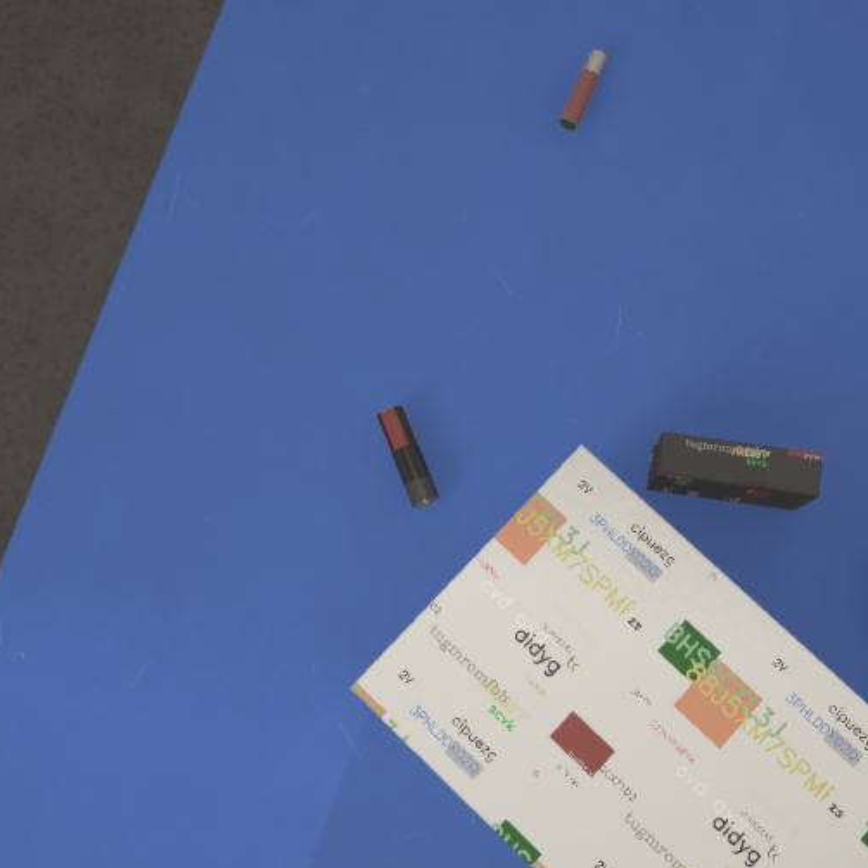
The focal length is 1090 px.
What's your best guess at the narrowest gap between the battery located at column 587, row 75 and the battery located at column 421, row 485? 176 mm
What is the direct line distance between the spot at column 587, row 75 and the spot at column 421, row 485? 237 mm
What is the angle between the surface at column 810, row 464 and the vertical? 90°
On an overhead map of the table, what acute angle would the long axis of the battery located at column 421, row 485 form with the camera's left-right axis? 68°
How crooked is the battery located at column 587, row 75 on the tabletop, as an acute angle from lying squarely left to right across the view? 66°
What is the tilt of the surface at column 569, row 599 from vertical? 90°
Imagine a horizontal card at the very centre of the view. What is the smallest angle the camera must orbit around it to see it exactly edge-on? 76°
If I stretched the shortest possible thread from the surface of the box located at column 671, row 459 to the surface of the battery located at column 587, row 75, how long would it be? 178 mm
